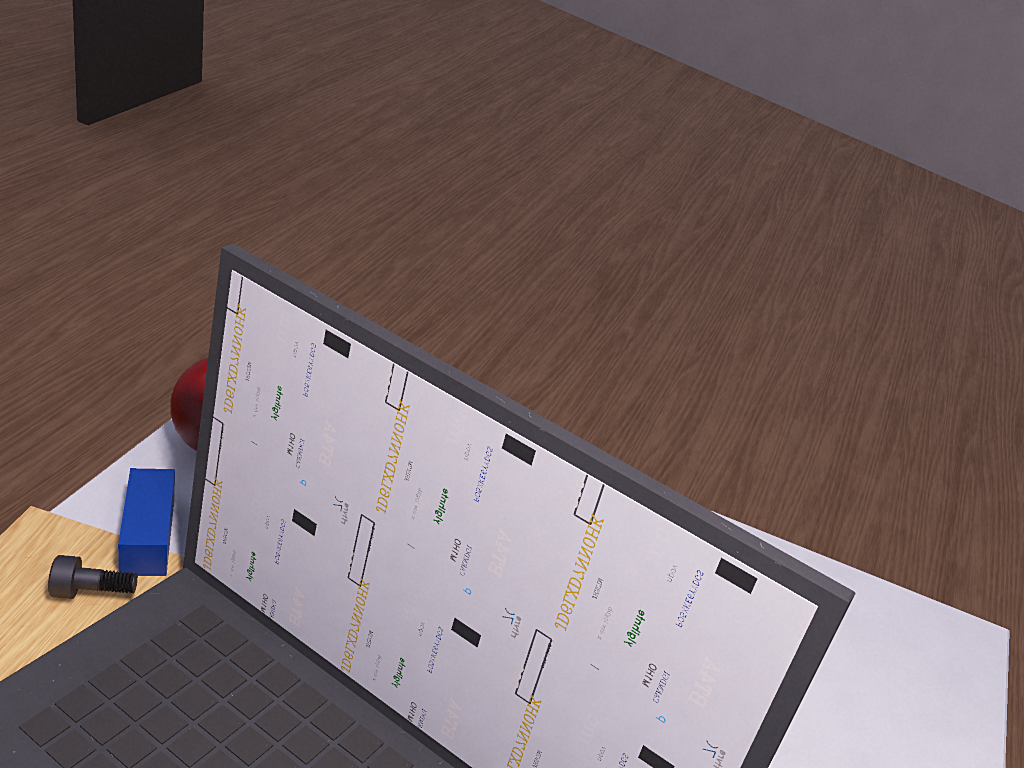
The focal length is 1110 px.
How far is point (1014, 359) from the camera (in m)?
2.42
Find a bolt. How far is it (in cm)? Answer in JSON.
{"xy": [80, 577], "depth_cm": 59.5}
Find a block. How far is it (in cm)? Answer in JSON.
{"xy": [147, 522], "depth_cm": 62.7}
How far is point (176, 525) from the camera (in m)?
0.66
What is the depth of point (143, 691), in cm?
54.6
